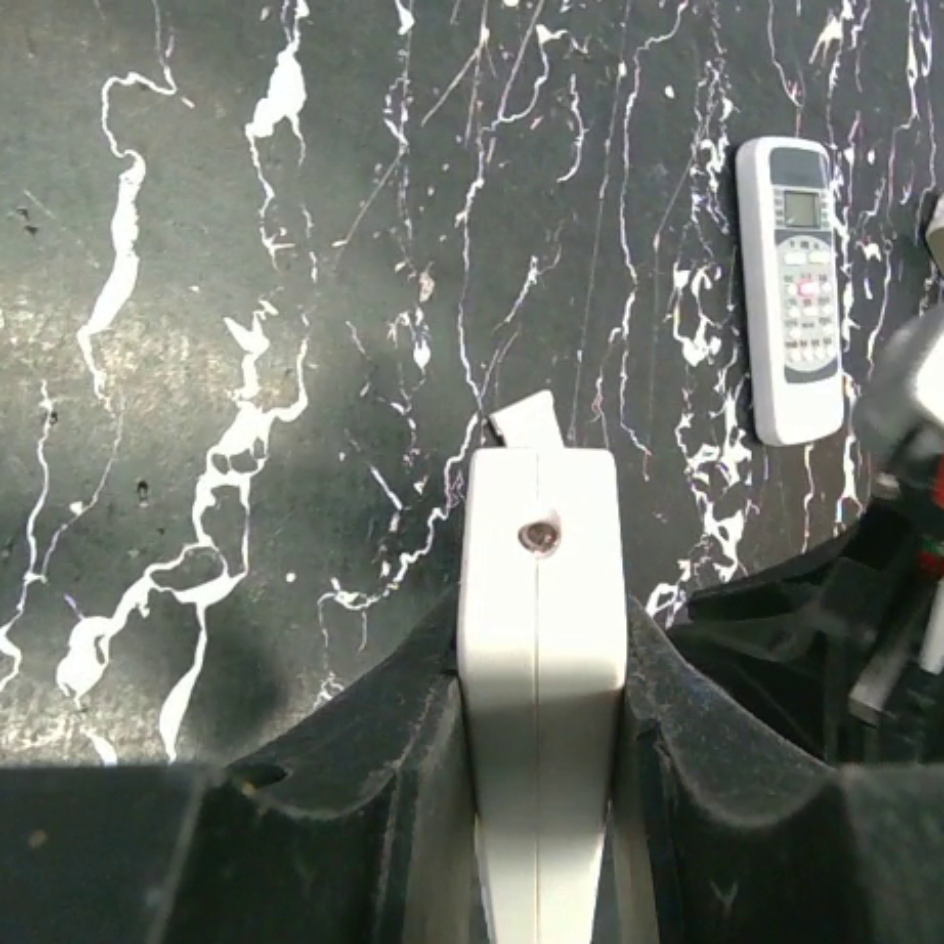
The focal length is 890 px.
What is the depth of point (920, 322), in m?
0.200
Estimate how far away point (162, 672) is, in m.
0.239
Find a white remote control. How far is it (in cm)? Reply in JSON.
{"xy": [781, 162], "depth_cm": 38.0}
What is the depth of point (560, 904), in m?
0.146
